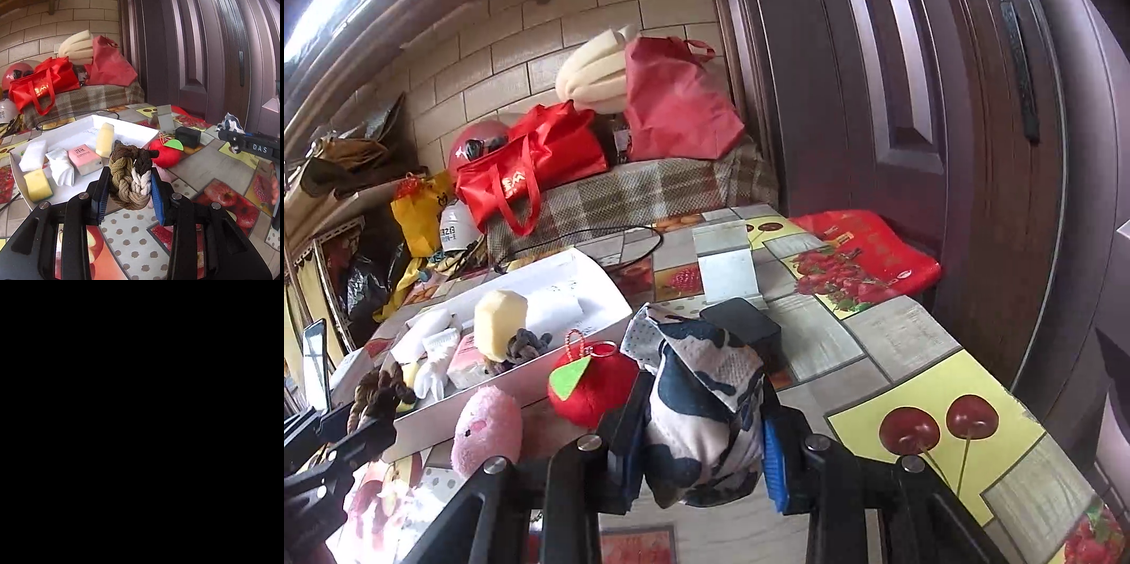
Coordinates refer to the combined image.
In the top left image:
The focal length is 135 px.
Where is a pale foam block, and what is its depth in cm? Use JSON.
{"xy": [105, 140], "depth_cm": 24.2}
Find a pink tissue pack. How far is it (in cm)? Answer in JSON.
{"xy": [84, 159], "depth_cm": 23.7}
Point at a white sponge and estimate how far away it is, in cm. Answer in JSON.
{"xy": [34, 155], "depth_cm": 21.5}
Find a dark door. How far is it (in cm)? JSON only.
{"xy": [196, 62], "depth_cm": 61.7}
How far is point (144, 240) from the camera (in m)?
0.130
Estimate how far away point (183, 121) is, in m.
0.475
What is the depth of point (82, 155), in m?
0.247
